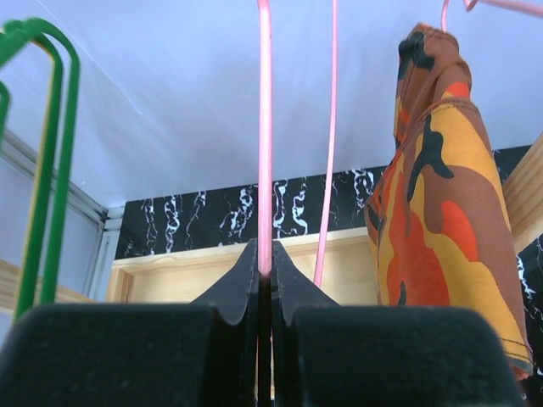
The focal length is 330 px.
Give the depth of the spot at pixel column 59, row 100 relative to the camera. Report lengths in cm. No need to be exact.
Along the camera's viewing axis, the spot at pixel column 59, row 100 is 33 cm out.
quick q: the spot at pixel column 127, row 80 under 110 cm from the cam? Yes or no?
Yes
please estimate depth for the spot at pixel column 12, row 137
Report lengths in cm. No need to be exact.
The z-distance from the camera to the spot at pixel column 12, row 137 is 53 cm.
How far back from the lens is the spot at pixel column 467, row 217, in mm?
The camera is separated from the spot at pixel column 467, row 217 by 214 mm.
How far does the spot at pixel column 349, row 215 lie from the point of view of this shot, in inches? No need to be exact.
The distance between the lens and the spot at pixel column 349, row 215 is 25 in.
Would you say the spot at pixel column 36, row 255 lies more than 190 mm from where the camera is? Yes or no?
Yes
